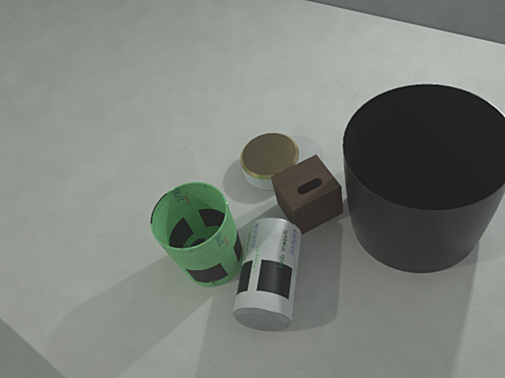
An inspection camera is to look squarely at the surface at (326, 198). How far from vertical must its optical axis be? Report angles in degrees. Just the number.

89

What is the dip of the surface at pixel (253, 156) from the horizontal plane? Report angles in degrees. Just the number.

0

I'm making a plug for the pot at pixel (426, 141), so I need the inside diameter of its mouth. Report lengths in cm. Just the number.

16.8

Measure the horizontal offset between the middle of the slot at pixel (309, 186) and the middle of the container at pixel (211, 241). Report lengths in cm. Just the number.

14.8

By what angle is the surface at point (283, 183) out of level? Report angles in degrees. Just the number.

0

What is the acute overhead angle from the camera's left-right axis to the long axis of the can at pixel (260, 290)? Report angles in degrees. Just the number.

81

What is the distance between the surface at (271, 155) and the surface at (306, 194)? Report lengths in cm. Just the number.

10.6

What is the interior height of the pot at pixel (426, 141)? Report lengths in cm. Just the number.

14.4

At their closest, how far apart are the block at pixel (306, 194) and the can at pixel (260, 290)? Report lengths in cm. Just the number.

0.8

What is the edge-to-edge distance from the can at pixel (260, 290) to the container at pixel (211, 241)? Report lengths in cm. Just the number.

0.9

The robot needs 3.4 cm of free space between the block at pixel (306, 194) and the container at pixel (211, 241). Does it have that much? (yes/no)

yes

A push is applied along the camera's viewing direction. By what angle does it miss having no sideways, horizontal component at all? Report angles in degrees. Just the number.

37

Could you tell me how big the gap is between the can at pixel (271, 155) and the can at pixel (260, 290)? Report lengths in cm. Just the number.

7.7

